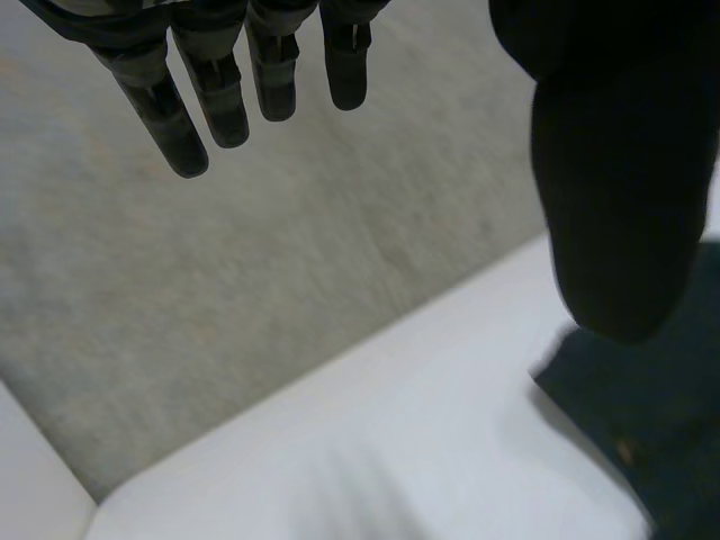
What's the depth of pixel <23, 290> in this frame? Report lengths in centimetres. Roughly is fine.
61 centimetres.
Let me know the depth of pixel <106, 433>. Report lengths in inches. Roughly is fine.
26 inches.
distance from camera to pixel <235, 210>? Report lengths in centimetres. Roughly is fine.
68 centimetres.
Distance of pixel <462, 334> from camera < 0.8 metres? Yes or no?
Yes.
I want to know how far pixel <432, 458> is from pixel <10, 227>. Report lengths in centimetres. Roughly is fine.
63 centimetres.
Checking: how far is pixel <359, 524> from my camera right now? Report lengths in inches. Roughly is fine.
16 inches.
